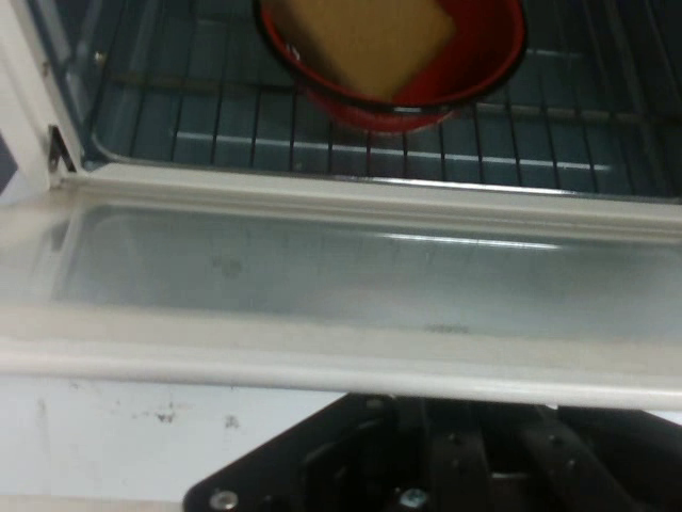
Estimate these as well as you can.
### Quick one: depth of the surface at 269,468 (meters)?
0.108 meters

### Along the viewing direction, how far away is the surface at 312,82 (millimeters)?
319 millimeters

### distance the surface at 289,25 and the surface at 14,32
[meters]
0.132 meters

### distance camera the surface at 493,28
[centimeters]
35.5 centimeters

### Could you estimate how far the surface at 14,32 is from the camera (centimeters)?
26.2 centimeters

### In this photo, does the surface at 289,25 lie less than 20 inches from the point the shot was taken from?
Yep

